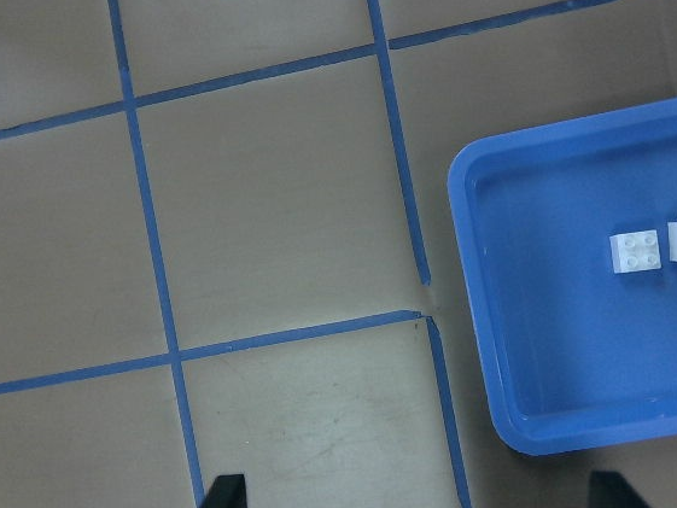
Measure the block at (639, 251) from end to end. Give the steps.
Real span: about 3.6 cm
Opposite edges: (612, 254), (658, 249)
Span in pixels = sqrt((658 - 612)^2 + (254 - 249)^2) = 46 px
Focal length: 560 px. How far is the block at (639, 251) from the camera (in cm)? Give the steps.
Distance = focal length * real span / span in pixels = 560 * 3.6 / 46 = 43.8 cm
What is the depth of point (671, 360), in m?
0.481
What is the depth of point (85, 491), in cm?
53.2
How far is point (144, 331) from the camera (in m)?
0.526
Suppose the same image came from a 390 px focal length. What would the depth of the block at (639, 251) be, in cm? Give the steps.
Distance = focal length * real span / span in pixels = 390 * 3.6 / 46 = 30.5 cm
